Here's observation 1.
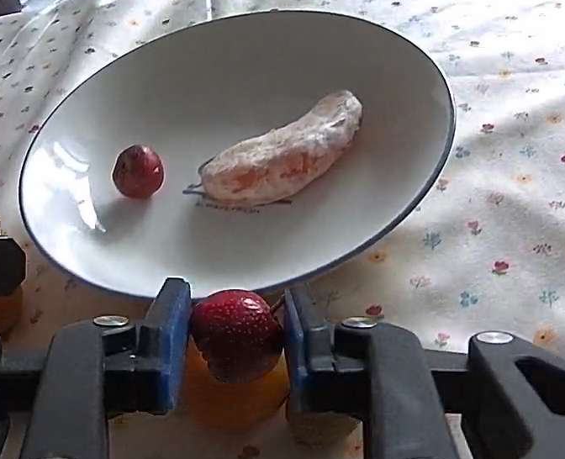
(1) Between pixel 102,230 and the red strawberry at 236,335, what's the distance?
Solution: The distance of pixel 102,230 from the red strawberry at 236,335 is about 18.4cm.
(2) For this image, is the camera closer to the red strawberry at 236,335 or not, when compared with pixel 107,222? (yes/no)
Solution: Yes
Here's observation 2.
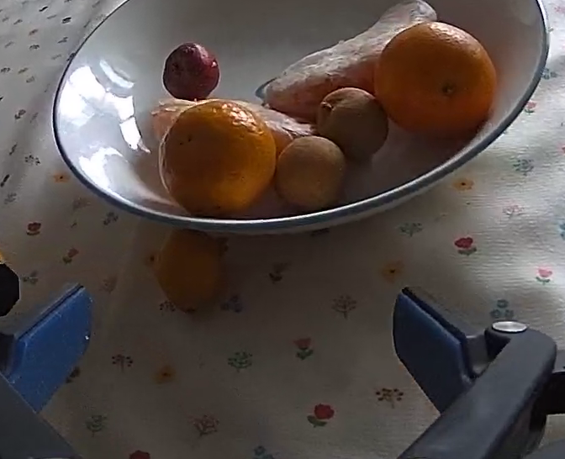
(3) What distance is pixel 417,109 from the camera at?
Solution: Judging by eye, pixel 417,109 is 21.1cm from the camera.
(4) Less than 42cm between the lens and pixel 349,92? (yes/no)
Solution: Yes
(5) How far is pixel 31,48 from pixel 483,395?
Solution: The Euclidean distance from pixel 31,48 to pixel 483,395 measures 38.4cm.
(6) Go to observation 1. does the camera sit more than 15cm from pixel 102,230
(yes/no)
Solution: Yes
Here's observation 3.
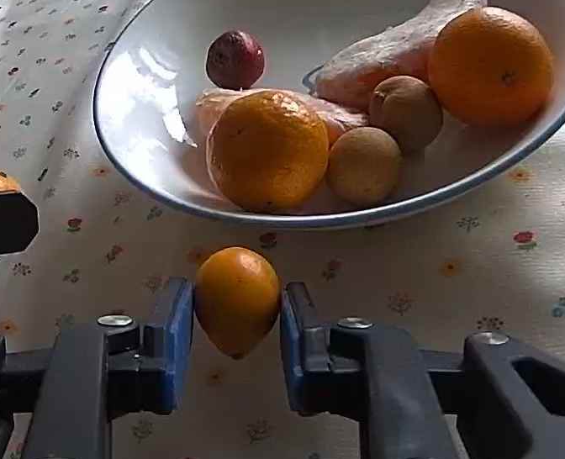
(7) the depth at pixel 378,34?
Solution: Pixel 378,34 sits 25.4cm from the camera.
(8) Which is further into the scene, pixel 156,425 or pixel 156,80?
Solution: Of pixel 156,425 and pixel 156,80, the one farther from the camera is pixel 156,80.
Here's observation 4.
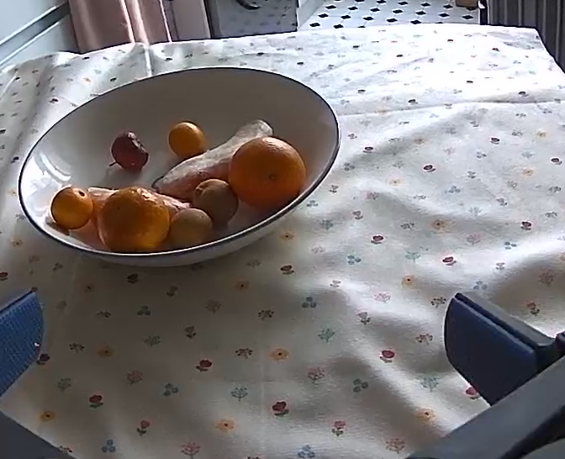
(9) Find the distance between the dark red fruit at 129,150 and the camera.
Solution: The camera sees the dark red fruit at 129,150 at a depth of 42.4cm.
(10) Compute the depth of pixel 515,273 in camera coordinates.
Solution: The camera is separated from pixel 515,273 by 31.9cm.
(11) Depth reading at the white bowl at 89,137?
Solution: Seen from the camera, the white bowl at 89,137 lies at a depth of 44.0cm.
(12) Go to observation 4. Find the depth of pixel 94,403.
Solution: The camera is separated from pixel 94,403 by 29.1cm.
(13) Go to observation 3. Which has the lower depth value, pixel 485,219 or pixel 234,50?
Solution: Comparing pixel 485,219 with pixel 234,50, the nearer to the camera is pixel 485,219.
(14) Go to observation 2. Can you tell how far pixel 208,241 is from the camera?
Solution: Relative to the camera, pixel 208,241 sits at a depth of 21.3cm.
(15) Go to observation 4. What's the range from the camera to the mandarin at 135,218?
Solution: The mandarin at 135,218 has a depth from the camera of 32.9cm.
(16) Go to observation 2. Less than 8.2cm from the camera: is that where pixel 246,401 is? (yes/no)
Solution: No
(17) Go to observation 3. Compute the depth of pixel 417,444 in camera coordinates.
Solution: Pixel 417,444 lies at roughly 6.7cm from the camera.
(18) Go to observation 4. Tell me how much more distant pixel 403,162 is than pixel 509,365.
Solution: Relative to the camera, pixel 403,162 is deeper than pixel 509,365 by 30.4cm.
